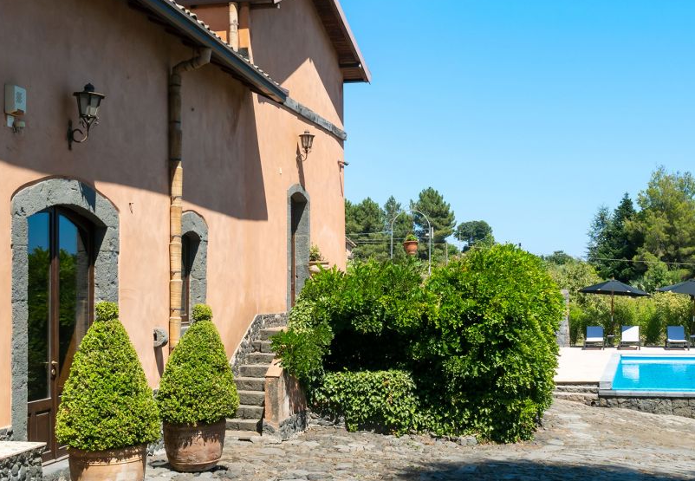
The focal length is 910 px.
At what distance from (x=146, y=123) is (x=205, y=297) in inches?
108

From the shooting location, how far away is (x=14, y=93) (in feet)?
24.4

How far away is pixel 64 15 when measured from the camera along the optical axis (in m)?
8.38

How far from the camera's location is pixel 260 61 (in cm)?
1391

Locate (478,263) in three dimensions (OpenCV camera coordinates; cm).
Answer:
(184, 33, 1294)

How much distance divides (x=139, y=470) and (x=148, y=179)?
3.78 meters

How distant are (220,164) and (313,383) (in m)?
3.31

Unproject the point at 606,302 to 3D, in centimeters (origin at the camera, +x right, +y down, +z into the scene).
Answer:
(917, 218, 3306)

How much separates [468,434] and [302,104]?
662cm

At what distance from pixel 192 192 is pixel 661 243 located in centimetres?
5881

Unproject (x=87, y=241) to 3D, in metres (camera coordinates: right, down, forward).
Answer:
(-2.61, 0.01, 8.97)

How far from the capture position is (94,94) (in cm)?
838

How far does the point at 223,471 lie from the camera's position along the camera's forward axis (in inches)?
365

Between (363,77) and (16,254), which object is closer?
(16,254)

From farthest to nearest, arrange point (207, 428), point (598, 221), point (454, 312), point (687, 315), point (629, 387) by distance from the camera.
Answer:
1. point (598, 221)
2. point (687, 315)
3. point (629, 387)
4. point (454, 312)
5. point (207, 428)

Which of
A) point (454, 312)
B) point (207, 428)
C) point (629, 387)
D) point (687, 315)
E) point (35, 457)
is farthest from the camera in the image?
point (687, 315)

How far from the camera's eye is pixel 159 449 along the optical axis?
33.9 feet

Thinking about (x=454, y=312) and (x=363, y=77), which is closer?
(x=454, y=312)

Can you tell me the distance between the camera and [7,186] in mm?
7480

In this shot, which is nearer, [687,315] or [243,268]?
[243,268]

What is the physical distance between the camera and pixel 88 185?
8.75m

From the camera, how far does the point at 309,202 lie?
16.6m

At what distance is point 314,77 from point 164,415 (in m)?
9.32
